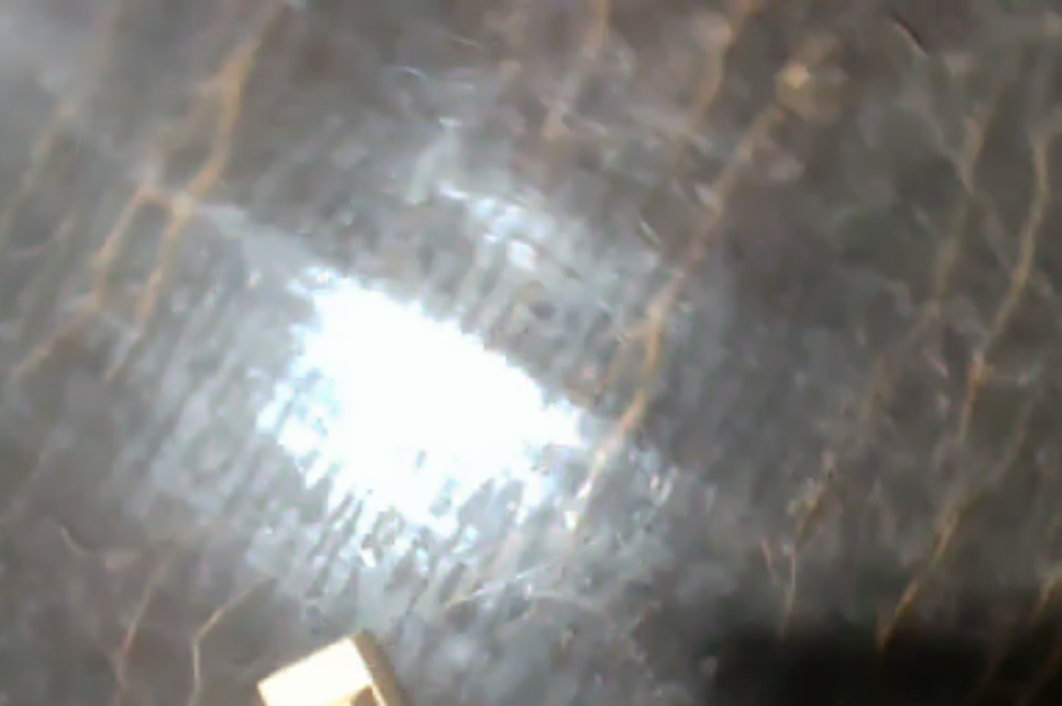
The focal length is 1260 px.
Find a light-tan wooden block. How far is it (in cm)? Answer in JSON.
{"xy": [346, 668], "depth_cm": 39.0}
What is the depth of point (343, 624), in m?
0.399
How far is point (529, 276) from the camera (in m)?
0.402
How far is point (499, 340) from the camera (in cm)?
40.2
